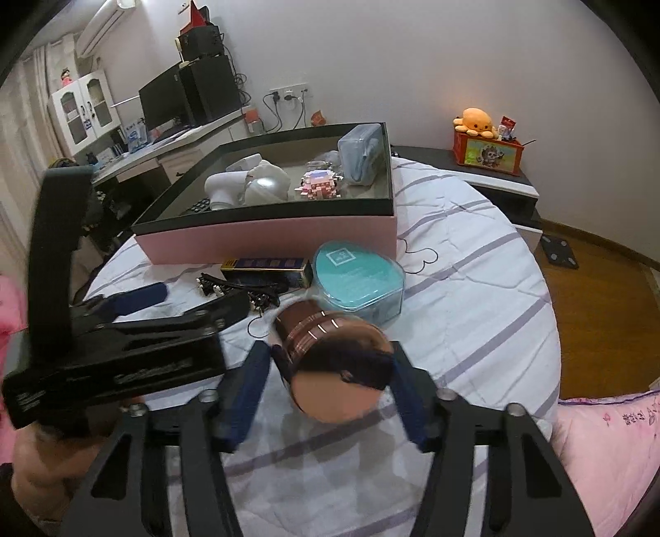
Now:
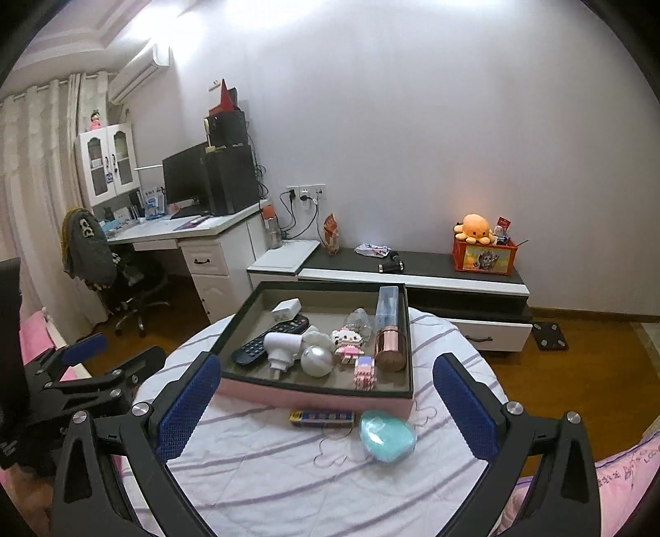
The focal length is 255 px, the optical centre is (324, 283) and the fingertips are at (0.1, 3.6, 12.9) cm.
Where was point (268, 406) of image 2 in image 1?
[205, 265]
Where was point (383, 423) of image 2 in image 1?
[352, 255]
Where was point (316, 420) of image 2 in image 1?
[254, 269]
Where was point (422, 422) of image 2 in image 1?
[416, 268]
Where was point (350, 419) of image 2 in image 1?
[301, 266]
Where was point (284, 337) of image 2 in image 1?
[227, 175]
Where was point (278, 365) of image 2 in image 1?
[219, 207]
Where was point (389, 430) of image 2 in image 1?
[360, 262]
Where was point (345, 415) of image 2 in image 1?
[295, 261]
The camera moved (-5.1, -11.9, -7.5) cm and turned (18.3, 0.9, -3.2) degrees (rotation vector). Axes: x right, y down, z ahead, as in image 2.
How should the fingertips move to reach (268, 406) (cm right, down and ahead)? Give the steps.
Match in image 1: (205, 265)
Lens distortion: large, but it has little effect on this depth
With the camera's turn undone = (205, 265) rotated by (-18.3, -0.9, 3.2) degrees = (196, 341)
Disparity in x = 196 - 268 = -72 px
Pixels from centre = 196 - 324 = -128 px
Depth = (focal length * move right - pixels from centre * move ahead) / disparity = (255 * (-5.1) - (-128) * (-7.5)) / (-72) = (-1300.5 - 960) / (-72) = -2260.5 / (-72) = 31.4 cm
Right of the camera ~ -7.7 cm
Down from the camera ~ 16.9 cm
From the fingertips = (right, down, depth) - fingertips = (-7.7, 16.9, 31.4) - (0.1, 3.6, 12.9) = (-7.8, 13.3, 18.5) cm
Between the fingers? no
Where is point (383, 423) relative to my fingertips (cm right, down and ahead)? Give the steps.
Match in image 1: (352, 255)
Lens distortion: too large to triangulate
Estimated depth ~ 24.8 cm
Right of the camera ~ 6.6 cm
Down from the camera ~ 15.6 cm
From the fingertips = (right, down, depth) - fingertips = (6.6, 15.6, 24.8) - (0.1, 3.6, 12.9) = (6.5, 12.0, 11.9) cm
Between the fingers? no
